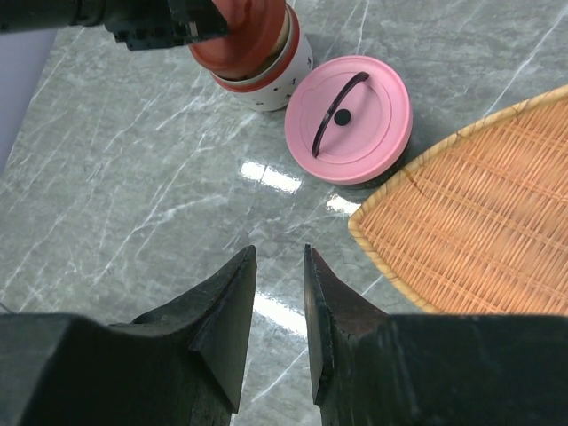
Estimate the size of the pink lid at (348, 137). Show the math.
Actual size ≈ 12.3 cm
Edge pixels: (348, 57), (348, 184)
Apparent size = 184 - 57 = 127 px
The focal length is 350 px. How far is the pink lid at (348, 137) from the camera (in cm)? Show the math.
Distance = focal length × actual size / apparent size = 350 × 12.3 / 127 = 33.9 cm
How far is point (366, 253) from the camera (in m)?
0.348
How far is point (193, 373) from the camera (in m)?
0.062
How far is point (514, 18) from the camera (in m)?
0.360
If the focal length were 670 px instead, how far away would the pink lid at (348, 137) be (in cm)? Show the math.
Distance = focal length × actual size / apparent size = 670 × 12.3 / 127 = 64.9 cm
